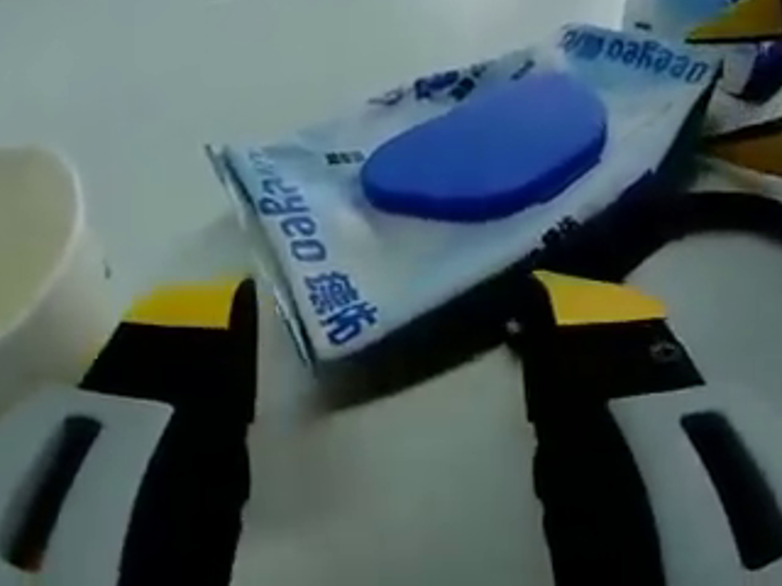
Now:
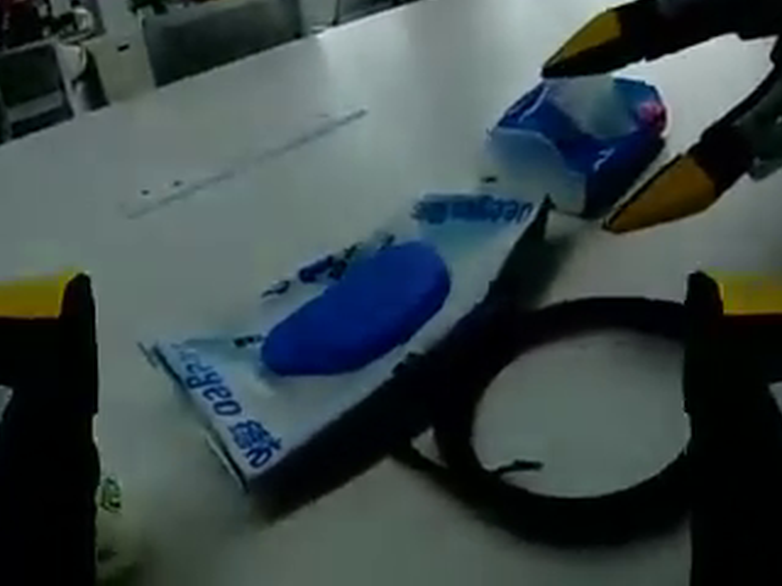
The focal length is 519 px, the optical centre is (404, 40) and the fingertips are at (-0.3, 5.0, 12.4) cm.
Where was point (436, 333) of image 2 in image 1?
[597, 198]
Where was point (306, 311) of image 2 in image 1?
[423, 133]
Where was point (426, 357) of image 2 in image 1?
[583, 228]
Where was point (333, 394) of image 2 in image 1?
[452, 250]
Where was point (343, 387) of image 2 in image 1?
[467, 242]
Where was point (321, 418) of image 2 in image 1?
[435, 287]
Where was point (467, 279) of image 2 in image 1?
[628, 137]
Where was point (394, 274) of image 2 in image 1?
[540, 110]
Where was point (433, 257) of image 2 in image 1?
[590, 99]
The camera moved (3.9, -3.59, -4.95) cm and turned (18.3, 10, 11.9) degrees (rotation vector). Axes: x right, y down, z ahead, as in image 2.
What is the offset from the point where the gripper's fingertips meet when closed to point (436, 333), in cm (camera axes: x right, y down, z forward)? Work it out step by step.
Match in image 1: (597, 198)
Lens distortion: too large to triangulate
Estimated depth ≈ 20.7 cm
Right of the camera ≈ 1.4 cm
Down from the camera ≈ 13.2 cm
Offset = (right, down, depth) − fingertips = (1.4, 13.2, 20.7) − (-0.3, 5.0, 12.4) = (1.7, 8.2, 8.3) cm
Would closing now pinch that exact spot? no
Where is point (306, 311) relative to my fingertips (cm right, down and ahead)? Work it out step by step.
Match in image 1: (423, 133)
Lens distortion: too large to triangulate
Estimated depth ≈ 24.2 cm
Right of the camera ≈ -5.1 cm
Down from the camera ≈ 14.2 cm
Offset = (right, down, depth) − fingertips = (-5.1, 14.2, 24.2) − (-0.3, 5.0, 12.4) = (-4.8, 9.2, 11.8) cm
Would closing now pinch that exact spot? no
